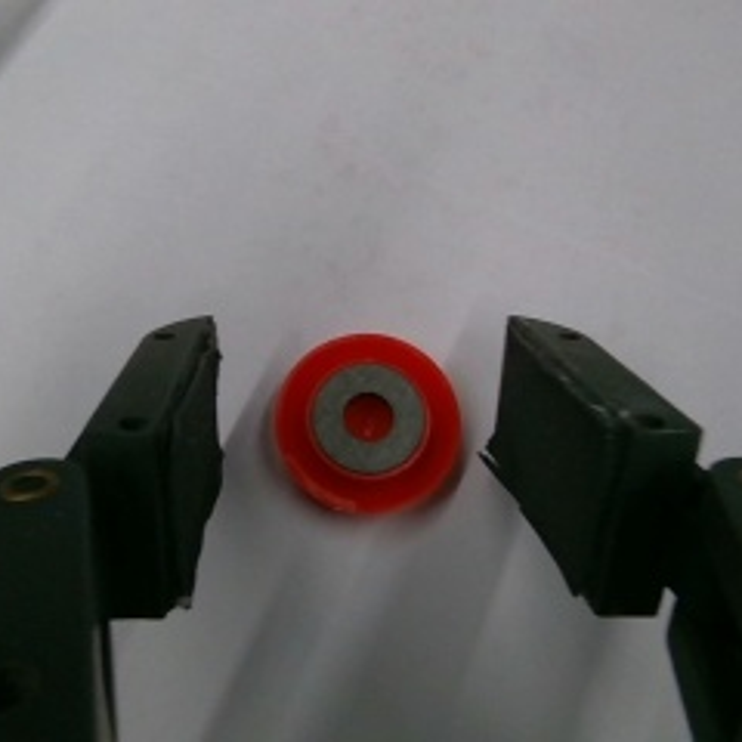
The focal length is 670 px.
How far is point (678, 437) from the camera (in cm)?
6.8
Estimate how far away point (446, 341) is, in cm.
11.9
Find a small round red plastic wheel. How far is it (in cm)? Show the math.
Pixel: (366, 409)
Edges: (273, 423), (459, 423)
Size in the image = 459 − 273 = 186 px
Real size ≈ 2.9 cm
Depth = focal length × real size / size in the image = 670 × 2.9 / 186 = 10.4 cm
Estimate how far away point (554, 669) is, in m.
0.10
